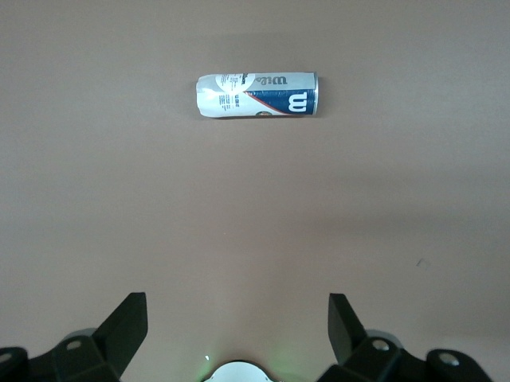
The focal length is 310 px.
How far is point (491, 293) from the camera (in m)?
0.653
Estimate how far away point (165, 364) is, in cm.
72.1
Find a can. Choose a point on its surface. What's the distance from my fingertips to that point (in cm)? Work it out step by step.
Where the fingertips would meet: at (238, 311), depth ≈ 16.4 cm
Can: at (240, 95), depth ≈ 52.9 cm
Forward = object depth - fingertip depth = 52.9 - 16.4 = 36.5 cm
Right of the fingertips ≈ -1.9 cm
Down from the fingertips ≈ -23.3 cm
Straight-line distance = √(forward² + right² + down²) = √(36.5² + (-1.9)² + (-23.3)²) = 43.3 cm
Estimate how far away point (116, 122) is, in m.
0.618
